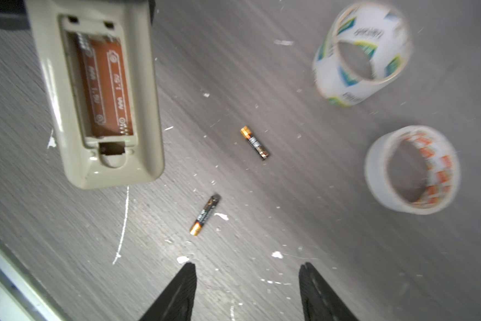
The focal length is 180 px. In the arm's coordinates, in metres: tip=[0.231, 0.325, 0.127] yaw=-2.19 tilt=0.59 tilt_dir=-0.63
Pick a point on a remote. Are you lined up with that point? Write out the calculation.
Remote: pixel (97, 94)
Spot straight below the gripper: (245, 228)
Gap right in the picture ≈ -0.077 m
Gap up in the picture ≈ 0.085 m
Picture right, in the arm's axes = (cos(yaw), sin(yaw)) = (cos(-2.19), sin(-2.19)) = (-0.580, -0.814)
Picture up, in the arm's axes = (-sin(yaw), cos(yaw)) = (0.814, -0.580)
Move = gap right × picture right + gap up × picture up = -0.077 × (-0.580, -0.814) + 0.085 × (0.814, -0.580) = (0.114, 0.013) m
Goal = tip + move = (0.231, 0.325) + (0.114, 0.013) = (0.345, 0.338) m
Length of the move = √(0.114² + 0.013²) = 0.115 m
Lined up (within 0.02 m)? 0.115 ≥ 0.02, so no
